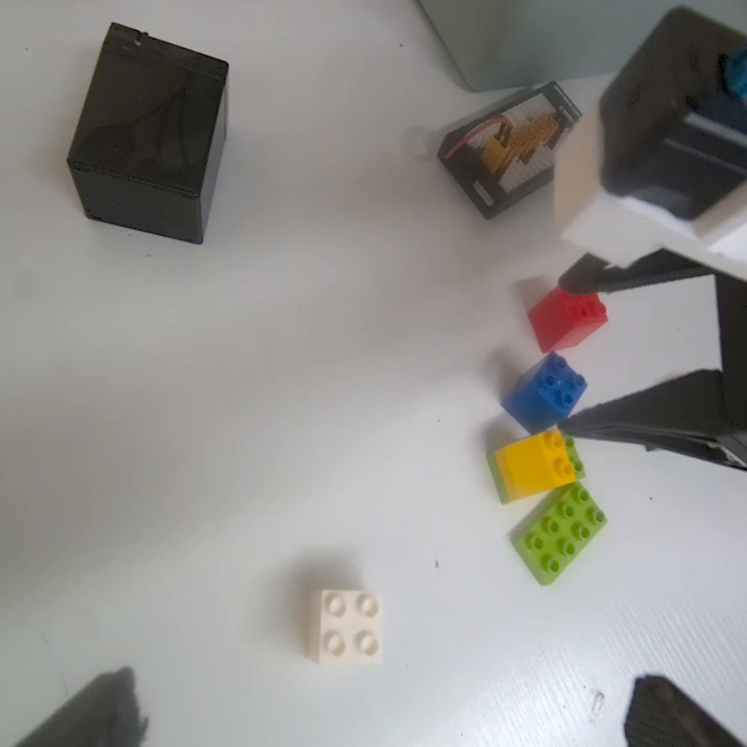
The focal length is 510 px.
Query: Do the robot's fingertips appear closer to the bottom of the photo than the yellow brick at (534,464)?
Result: Yes.
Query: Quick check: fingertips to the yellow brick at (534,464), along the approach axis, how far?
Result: 7.8in along the approach axis.
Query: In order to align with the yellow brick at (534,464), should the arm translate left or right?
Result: Right for the yellow brick at (534,464).
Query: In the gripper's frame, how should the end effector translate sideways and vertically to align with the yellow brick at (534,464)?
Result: Go 3.6in to the right and 3.0in down.
